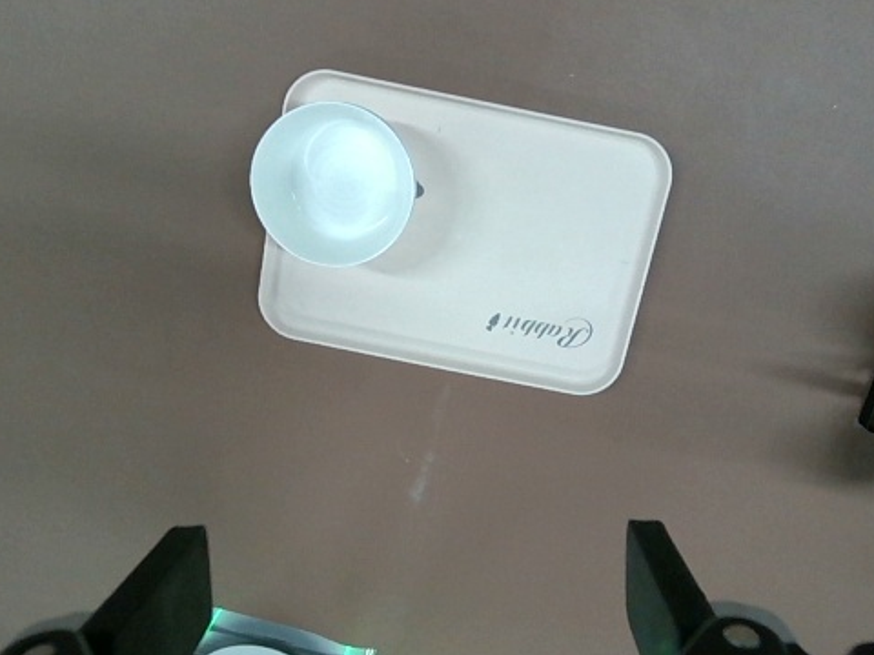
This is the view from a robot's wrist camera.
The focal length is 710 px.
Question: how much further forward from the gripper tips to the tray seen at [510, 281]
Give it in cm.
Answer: Along where the gripper points, the separation between its tips and the tray seen at [510, 281] is 41.6 centimeters.

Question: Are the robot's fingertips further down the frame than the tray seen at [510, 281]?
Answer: Yes.

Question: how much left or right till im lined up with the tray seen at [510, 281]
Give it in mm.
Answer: To line the gripper up with the tray seen at [510, 281], it needs to move 46 millimeters right.

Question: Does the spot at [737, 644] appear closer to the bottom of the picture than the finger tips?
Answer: Yes.

